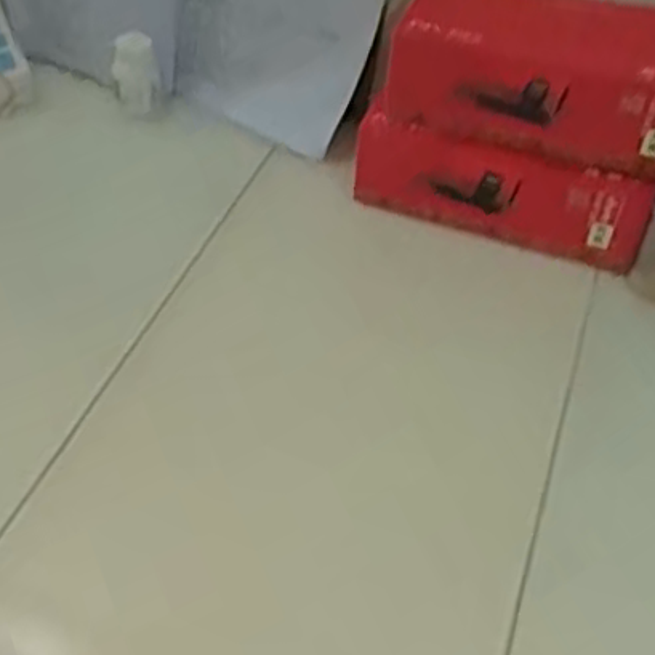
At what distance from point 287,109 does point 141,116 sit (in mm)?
143

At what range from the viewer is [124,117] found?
2.979 feet

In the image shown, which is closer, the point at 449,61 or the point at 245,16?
the point at 449,61

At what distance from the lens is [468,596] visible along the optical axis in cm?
84.7

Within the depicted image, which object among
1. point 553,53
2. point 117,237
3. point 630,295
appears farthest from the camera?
point 117,237

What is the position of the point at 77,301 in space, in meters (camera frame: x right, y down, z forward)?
(-0.279, -0.028, 1.051)

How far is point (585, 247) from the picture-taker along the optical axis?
0.773m

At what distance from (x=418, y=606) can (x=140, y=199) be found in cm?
46.8

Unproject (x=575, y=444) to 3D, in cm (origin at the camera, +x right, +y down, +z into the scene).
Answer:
(18.2, 8.5, 73.2)

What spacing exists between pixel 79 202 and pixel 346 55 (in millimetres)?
299

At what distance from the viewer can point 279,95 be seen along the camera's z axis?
3.028ft

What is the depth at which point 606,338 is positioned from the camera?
2.410 ft

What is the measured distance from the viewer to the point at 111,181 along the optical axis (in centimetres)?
92.9

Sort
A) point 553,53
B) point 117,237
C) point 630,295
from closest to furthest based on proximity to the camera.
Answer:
point 553,53 < point 630,295 < point 117,237

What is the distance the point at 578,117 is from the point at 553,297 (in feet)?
0.463

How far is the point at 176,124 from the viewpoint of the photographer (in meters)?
0.921

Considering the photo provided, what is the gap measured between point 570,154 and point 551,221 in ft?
0.193

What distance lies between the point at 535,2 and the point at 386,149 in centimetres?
15.8

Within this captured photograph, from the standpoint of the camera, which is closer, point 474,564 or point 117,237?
point 474,564

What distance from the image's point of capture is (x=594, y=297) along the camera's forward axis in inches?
29.68

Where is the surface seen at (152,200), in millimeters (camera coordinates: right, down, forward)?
(-177, -129, 960)

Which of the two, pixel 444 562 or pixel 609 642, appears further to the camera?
pixel 444 562

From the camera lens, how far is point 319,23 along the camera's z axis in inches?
34.46
